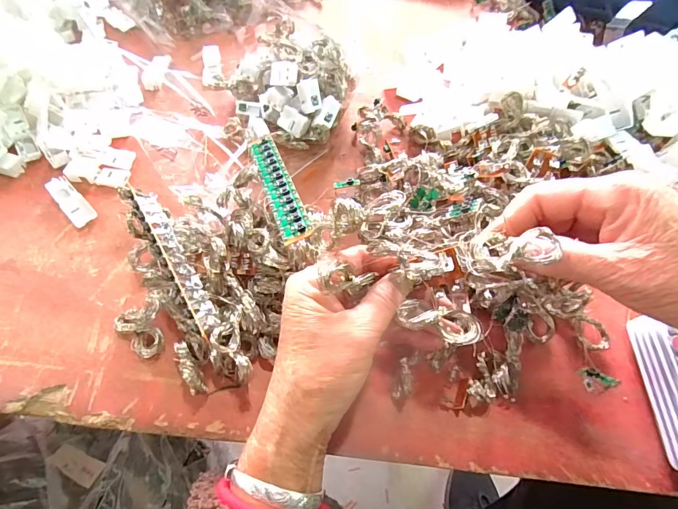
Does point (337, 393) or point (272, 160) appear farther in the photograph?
point (272, 160)

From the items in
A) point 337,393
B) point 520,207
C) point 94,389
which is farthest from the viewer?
point 94,389

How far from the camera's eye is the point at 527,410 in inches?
10.55

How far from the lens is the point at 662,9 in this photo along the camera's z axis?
1.545ft

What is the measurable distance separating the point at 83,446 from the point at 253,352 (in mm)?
441

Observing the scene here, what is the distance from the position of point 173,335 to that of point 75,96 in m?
0.29

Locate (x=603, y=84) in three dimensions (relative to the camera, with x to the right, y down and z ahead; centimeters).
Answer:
(23.9, -15.5, 37.7)

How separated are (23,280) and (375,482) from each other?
64.7 cm

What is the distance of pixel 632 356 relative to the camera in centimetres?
28.7

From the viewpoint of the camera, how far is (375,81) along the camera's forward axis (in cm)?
43.1

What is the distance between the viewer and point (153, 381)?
0.844ft

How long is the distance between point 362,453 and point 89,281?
0.24 metres

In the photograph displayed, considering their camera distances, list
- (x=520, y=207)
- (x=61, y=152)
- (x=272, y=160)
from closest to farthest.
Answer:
(x=520, y=207), (x=272, y=160), (x=61, y=152)

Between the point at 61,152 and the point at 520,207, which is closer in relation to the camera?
the point at 520,207

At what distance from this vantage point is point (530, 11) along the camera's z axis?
19.35 inches

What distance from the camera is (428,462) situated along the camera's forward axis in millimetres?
247

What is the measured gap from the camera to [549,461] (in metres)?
0.25

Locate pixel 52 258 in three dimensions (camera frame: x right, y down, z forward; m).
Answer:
(-0.241, 0.004, 0.304)

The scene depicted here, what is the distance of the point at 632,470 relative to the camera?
0.26 metres

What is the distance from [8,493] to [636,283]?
2.388 feet

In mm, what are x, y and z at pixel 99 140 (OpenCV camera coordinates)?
(-237, -113, 362)

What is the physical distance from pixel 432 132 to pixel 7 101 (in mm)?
413

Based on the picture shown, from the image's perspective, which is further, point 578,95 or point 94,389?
point 578,95
